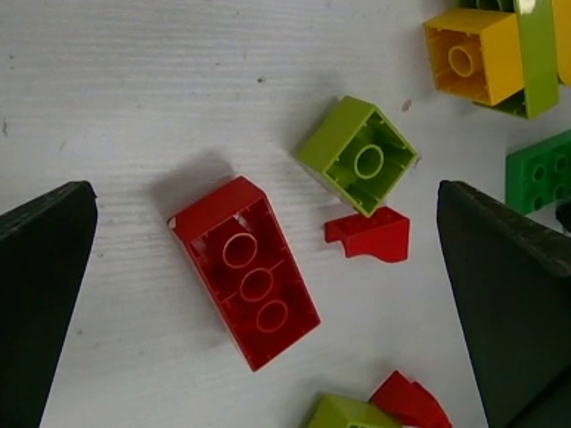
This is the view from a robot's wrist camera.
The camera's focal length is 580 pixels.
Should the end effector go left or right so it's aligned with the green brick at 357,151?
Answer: Right.
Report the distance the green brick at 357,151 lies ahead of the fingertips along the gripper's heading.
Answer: 4.4 cm.
